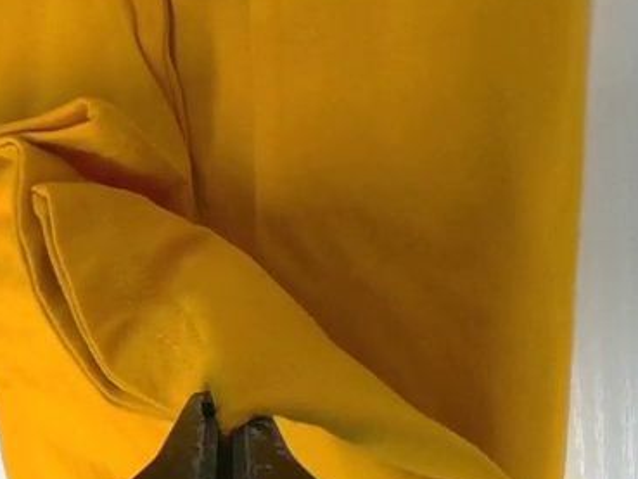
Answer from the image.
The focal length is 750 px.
the point at x=469, y=455 or the point at x=120, y=132 farther away = point at x=120, y=132
the point at x=255, y=31 or the point at x=270, y=305 farther away = point at x=255, y=31
the point at x=132, y=206 camera distance (centimetres) = 20
Euclidean the point at x=255, y=31–the point at x=132, y=206 (centimetres) = 6
viewer distance to the point at x=528, y=159 (centimetres) = 19
depth to the point at x=464, y=244 (centimetres) = 20
dist the point at x=528, y=159 to the point at x=120, y=132 (centimetres) = 11
